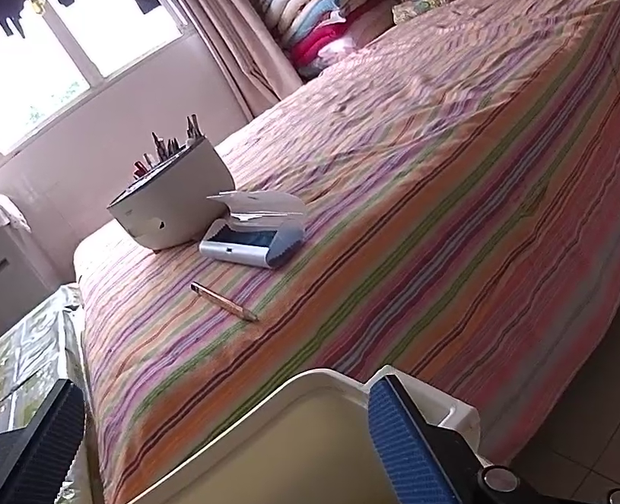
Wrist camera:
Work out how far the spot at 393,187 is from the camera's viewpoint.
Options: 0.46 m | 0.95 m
0.46 m
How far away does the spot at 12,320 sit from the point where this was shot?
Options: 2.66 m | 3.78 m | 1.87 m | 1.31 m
1.87 m
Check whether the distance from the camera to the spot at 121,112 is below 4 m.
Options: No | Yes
Yes
